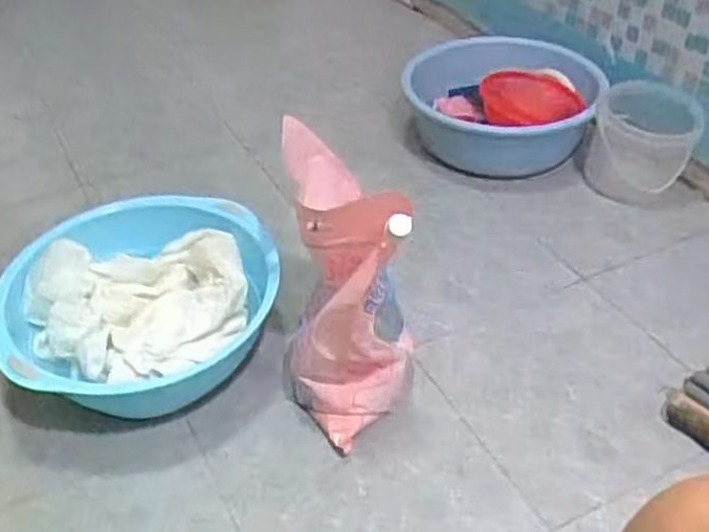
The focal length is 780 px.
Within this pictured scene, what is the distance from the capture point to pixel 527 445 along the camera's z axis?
95.1cm

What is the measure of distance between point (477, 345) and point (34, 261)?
0.595 meters

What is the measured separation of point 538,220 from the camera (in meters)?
1.304

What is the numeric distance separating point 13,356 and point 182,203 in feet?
1.147

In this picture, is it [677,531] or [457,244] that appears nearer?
[677,531]

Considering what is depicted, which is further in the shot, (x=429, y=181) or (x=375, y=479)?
(x=429, y=181)

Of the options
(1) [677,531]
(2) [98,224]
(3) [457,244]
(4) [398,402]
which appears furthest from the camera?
(3) [457,244]

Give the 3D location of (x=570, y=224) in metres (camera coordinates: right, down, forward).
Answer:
(0.347, -0.067, 1.281)

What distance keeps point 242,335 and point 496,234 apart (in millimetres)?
486

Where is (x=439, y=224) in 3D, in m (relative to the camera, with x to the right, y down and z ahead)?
(0.141, -0.069, 1.312)

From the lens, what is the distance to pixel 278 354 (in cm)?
102.8

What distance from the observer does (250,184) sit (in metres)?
1.488

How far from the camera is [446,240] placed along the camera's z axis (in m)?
1.267

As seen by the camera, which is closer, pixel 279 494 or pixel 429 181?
pixel 279 494

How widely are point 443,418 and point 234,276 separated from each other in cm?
32.6

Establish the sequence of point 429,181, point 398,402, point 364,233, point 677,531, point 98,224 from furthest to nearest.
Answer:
1. point 429,181
2. point 98,224
3. point 398,402
4. point 364,233
5. point 677,531

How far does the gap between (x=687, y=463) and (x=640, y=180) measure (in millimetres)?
511

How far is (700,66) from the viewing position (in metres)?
1.243

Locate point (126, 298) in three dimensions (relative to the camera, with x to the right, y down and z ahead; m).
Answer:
(-0.302, 0.044, 1.023)

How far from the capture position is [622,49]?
1.354m

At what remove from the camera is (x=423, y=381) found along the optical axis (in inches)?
39.85

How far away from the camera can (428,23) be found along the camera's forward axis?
2.046 m

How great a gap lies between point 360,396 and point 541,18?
1.061 metres
